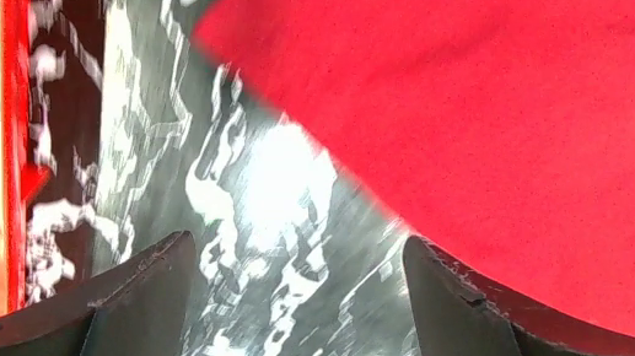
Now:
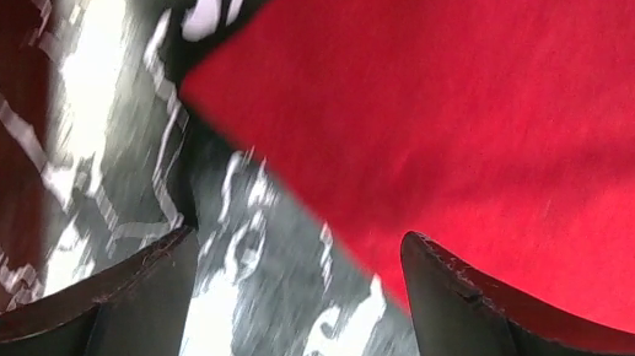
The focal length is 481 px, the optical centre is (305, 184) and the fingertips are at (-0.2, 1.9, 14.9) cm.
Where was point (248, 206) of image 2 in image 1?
[233, 105]
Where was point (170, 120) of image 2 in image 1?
[177, 53]
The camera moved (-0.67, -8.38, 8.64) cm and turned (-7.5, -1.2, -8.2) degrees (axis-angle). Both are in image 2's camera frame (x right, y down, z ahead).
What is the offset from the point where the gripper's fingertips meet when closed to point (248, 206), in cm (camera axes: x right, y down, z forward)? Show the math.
In image 1: (233, 105)
Lens distortion: small
Corrected for the turn = (233, 105) rotated by (7.5, 1.2, 8.2) degrees = (258, 30)
Disparity in y = 30 - 206 = -176 px
Pixels from centre = 30 - 184 = -154 px
Depth = (focal length × move down - pixels from centre × move ahead) / disparity = (481 × (-8.38) - (-154) × 8.64) / (-176) = (-4030.78 - (-1330.56)) / (-176) = -2700.22 / (-176) = 15.3 cm
Right of the camera = (x - centre x) × depth / focal length = (248 - 305) × 15.3 / 481 = -1.8 cm
Down from the camera = (y - centre y) × depth / focal length = (206 - 184) × 15.3 / 481 = 0.7 cm
Offset = (right, down, depth) - fingertips = (-1.8, 0.7, 15.3) - (-0.2, 1.9, 14.9) = (-1.6, -1.2, 0.4) cm
If I closed now, would that point be between the fingertips? maybe
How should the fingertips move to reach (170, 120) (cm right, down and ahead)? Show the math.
In image 1: (177, 53)
Lens distortion: small
Corrected for the turn = (177, 53) rotated by (7.5, 1.2, 8.2) degrees = (207, -34)
Disparity in y = -34 - 120 = -154 px
Pixels from centre = -34 - 184 = -218 px
Depth = (focal length × move down - pixels from centre × move ahead) / disparity = (481 × (-8.38) - (-218) × 8.64) / (-154) = (-4030.78 - (-1883.52)) / (-154) = -2147.26 / (-154) = 13.9 cm
Right of the camera = (x - centre x) × depth / focal length = (170 - 305) × 13.9 / 481 = -3.9 cm
Down from the camera = (y - centre y) × depth / focal length = (120 - 184) × 13.9 / 481 = -1.8 cm
Offset = (right, down, depth) - fingertips = (-3.9, -1.8, 13.9) - (-0.2, 1.9, 14.9) = (-3.7, -3.7, -1.0) cm
If I closed now, would that point be between the fingertips? no
